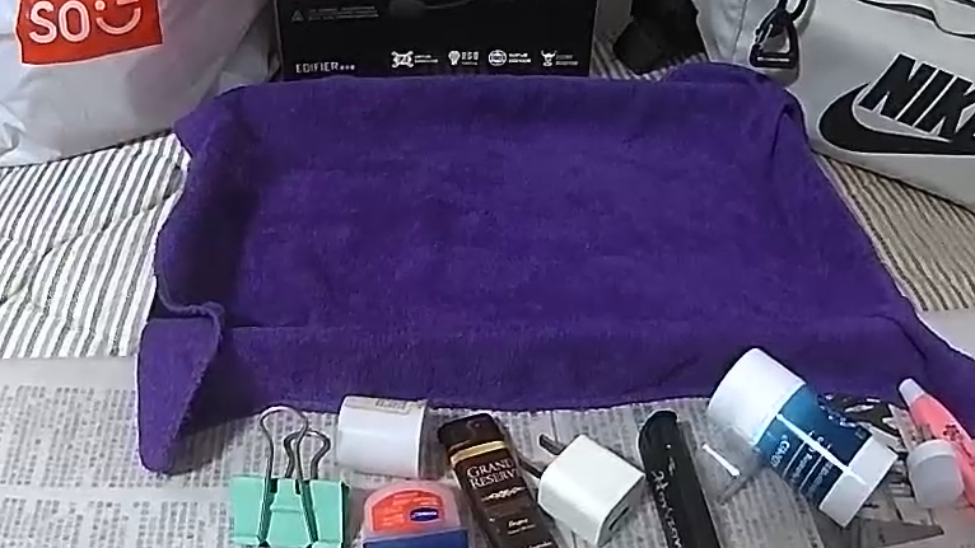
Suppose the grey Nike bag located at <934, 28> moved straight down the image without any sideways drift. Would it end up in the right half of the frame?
Yes
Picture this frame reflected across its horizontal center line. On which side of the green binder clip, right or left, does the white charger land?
Right
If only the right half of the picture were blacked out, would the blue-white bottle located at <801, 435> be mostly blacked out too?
Yes
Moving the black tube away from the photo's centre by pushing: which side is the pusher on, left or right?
Left
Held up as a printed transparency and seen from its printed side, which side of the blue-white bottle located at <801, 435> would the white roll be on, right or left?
Left
